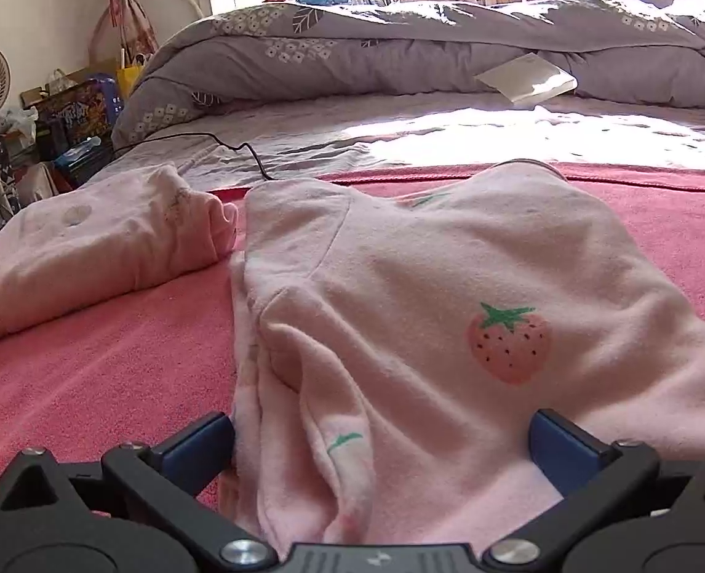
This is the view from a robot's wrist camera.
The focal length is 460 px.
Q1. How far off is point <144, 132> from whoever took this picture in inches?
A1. 34.7

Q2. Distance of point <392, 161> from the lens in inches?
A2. 18.3

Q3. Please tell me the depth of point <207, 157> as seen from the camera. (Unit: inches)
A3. 23.5

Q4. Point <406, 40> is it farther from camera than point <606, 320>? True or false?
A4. True

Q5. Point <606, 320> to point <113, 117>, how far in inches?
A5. 82.3

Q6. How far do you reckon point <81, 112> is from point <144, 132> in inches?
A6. 43.1

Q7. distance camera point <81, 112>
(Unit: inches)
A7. 63.3

